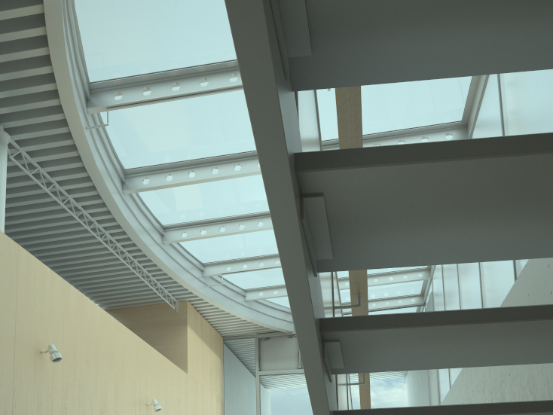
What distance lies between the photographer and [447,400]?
10.5m

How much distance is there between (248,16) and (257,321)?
42.8 ft

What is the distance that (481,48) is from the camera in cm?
121

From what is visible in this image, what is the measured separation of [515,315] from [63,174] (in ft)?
23.4

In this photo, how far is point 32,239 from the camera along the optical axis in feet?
31.0

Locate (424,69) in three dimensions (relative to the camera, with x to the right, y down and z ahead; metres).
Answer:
(0.26, -0.23, 1.25)

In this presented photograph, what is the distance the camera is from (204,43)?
705 centimetres

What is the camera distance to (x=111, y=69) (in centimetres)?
727

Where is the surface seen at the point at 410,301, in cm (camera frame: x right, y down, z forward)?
(308, 205, 1475)

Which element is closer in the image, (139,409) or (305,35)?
(305,35)

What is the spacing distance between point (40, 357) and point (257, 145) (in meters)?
6.14

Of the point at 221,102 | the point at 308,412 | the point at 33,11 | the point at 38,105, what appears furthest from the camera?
the point at 308,412

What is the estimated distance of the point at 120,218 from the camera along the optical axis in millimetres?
8925

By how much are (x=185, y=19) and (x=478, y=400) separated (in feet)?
17.1

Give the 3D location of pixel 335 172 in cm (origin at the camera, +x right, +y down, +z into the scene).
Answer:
(11, -6, 124)

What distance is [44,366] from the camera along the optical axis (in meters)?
6.59

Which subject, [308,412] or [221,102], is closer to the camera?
[221,102]

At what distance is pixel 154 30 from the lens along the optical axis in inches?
270

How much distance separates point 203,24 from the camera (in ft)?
22.4

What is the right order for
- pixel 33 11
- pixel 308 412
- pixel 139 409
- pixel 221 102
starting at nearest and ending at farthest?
pixel 33 11
pixel 221 102
pixel 139 409
pixel 308 412

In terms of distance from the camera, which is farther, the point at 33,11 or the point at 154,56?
the point at 154,56

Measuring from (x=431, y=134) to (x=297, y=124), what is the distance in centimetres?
763

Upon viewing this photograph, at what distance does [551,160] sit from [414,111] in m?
7.30
